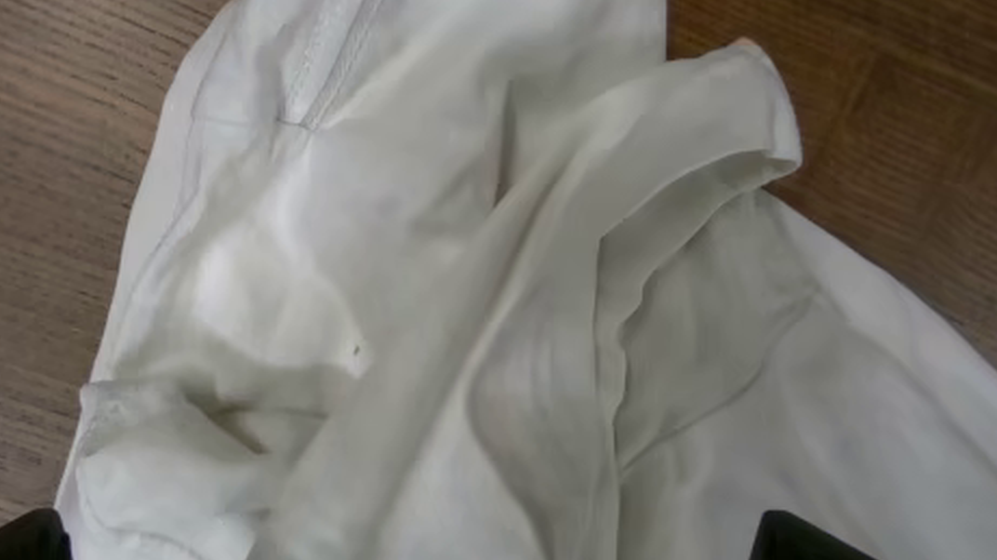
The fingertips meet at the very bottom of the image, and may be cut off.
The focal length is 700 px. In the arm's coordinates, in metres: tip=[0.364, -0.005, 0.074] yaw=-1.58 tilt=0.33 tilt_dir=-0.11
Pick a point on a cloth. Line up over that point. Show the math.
Cloth: pixel (494, 351)
Spot straight below the gripper: (402, 415)
Offset right in the picture ≈ 0.020 m
Offset up in the picture ≈ 0.014 m
Picture right, in the arm's axes = (cos(yaw), sin(yaw)) = (cos(-1.58), sin(-1.58)) = (-0.009, -1.000)
Picture up, in the arm's axes = (-sin(yaw), cos(yaw)) = (1.000, -0.009)
Move = offset right × picture right + offset up × picture up = 0.020 × (-0.009, -1.000) + 0.014 × (1.000, -0.009) = (0.014, -0.020) m
New position = tip + move = (0.364, -0.005) + (0.014, -0.020) = (0.378, -0.025) m
Distance to move = √(0.014² + (-0.020)²) = 0.024 m
Lined up before moving (within 0.02 m)? 0.024 ≥ 0.02, so no
